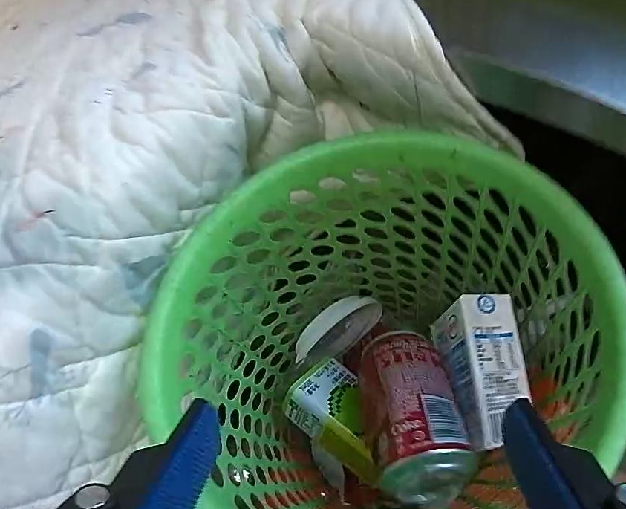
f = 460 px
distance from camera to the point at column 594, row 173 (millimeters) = 259
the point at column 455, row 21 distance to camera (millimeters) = 254
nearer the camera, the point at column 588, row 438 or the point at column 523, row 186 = point at column 588, row 438
